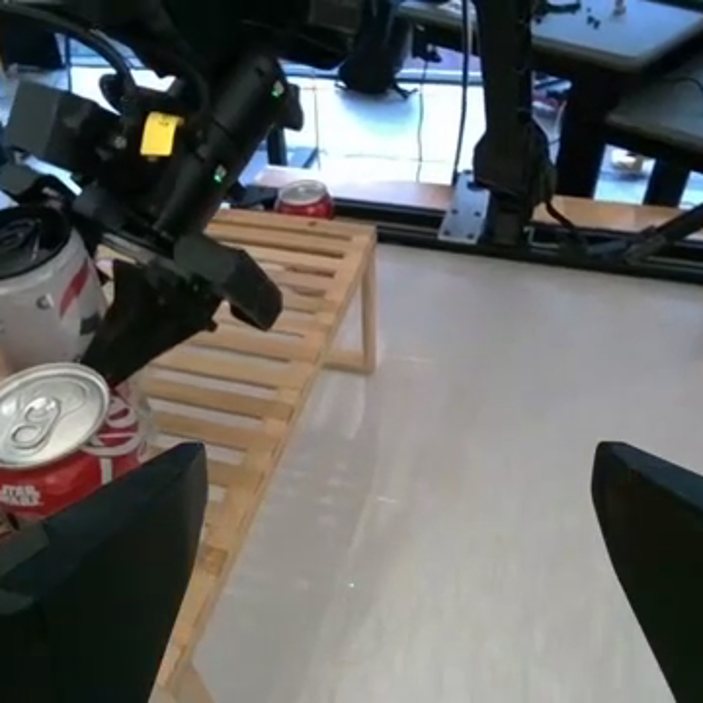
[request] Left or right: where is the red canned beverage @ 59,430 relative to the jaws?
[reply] left
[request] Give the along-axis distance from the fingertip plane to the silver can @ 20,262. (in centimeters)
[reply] 17.8 cm
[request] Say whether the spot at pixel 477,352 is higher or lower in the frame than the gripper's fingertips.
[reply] higher
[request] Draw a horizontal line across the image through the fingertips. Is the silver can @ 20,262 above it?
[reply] yes
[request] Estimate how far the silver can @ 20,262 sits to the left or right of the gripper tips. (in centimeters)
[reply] left 15.0 cm
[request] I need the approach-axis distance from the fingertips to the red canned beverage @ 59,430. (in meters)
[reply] 0.118 m
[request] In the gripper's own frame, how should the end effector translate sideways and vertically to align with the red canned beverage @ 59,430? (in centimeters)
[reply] left 11.5 cm, down 5.2 cm
